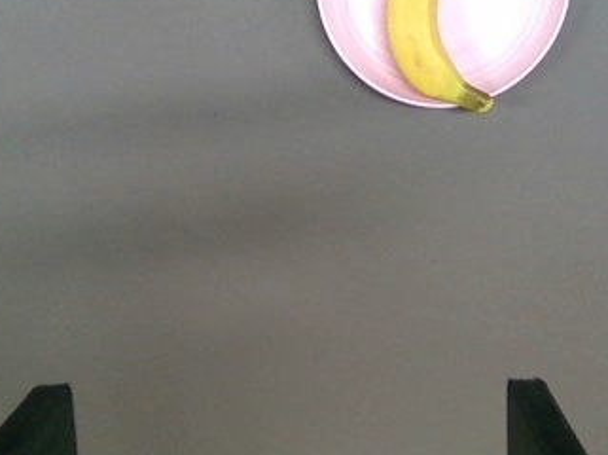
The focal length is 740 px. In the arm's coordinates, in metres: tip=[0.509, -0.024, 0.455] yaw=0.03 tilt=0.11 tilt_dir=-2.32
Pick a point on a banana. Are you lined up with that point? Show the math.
Banana: at (413, 27)
Spot straight below the gripper: (362, 93)
Gap right in the image ~ 0.041 m
Gap up in the image ~ 0.057 m
Image right, in the arm's axes = (cos(yaw), sin(yaw)) = (cos(0.03), sin(0.03)) = (1.000, 0.030)
Image up, in the arm's axes = (-sin(yaw), cos(yaw)) = (-0.030, 1.000)
Move = gap right * image right + gap up * image up = 0.041 * (1.000, 0.030) + 0.057 * (-0.030, 1.000) = (0.039, 0.058) m
New position = tip + move = (0.509, -0.024) + (0.039, 0.058) = (0.548, 0.034) m
Distance to move = sqrt(0.039**2 + 0.058**2) = 0.070 m
Lined up (within 0.02 m)? 0.070 >= 0.02, so no
